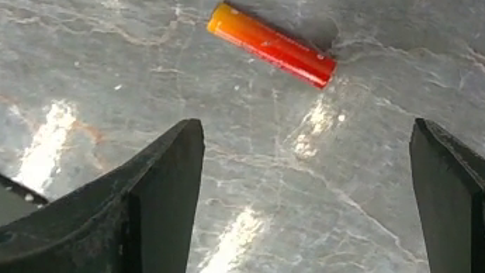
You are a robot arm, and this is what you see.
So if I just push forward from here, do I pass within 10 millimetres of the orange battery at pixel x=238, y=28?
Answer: no
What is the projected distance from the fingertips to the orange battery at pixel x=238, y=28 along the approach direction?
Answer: around 39 millimetres
